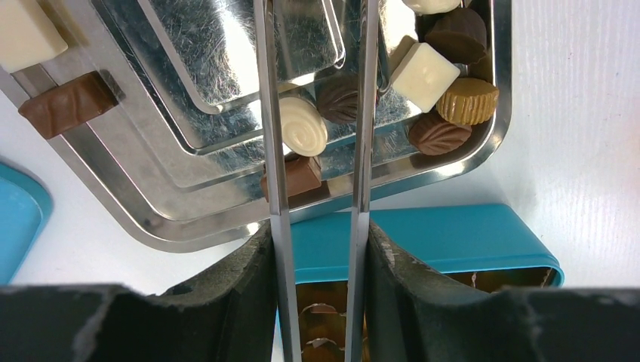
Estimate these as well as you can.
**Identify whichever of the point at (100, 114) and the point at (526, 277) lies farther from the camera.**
the point at (526, 277)

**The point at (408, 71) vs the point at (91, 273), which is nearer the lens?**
the point at (408, 71)

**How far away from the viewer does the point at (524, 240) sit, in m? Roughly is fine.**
0.21 m

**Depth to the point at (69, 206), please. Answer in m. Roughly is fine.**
0.22 m

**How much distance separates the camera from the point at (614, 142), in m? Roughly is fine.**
0.22 m

